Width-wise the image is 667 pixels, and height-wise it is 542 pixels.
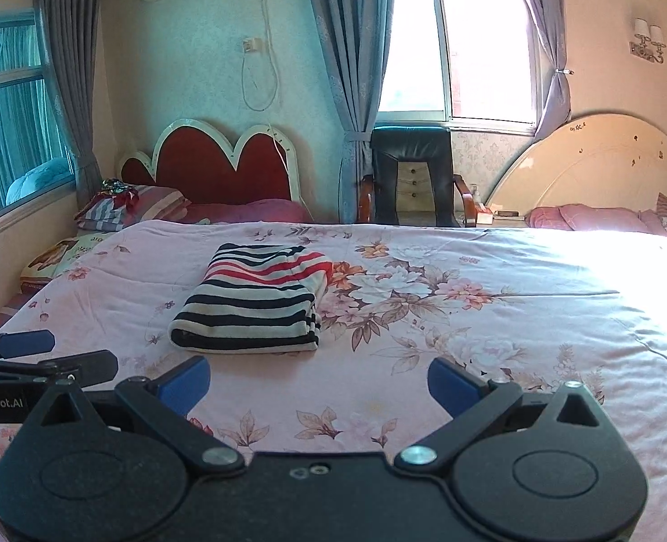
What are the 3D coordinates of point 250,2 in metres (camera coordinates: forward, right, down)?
(1.489, -0.476, -1.614)

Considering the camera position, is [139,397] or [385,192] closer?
[139,397]

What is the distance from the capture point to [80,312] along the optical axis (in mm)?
533

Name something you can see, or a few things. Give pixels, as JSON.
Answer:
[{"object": "window", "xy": [460, 47]}]

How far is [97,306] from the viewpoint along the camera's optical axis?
21.91 inches

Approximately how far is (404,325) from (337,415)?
180mm

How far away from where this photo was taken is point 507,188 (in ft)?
5.65

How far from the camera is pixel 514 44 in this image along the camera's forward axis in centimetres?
136.2

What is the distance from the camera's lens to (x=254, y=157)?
1.90m

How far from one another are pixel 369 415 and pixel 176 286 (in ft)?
1.53

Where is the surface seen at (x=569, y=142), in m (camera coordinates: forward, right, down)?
(1.470, 1.350, -0.740)

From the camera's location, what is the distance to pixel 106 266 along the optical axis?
2.225 ft

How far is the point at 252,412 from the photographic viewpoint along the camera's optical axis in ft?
1.17

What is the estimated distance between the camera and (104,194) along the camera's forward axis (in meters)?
1.68

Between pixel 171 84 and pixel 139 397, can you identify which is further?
pixel 171 84

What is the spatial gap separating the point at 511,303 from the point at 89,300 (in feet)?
2.63

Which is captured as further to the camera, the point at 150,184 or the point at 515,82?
the point at 150,184

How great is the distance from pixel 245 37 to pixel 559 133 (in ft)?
6.25
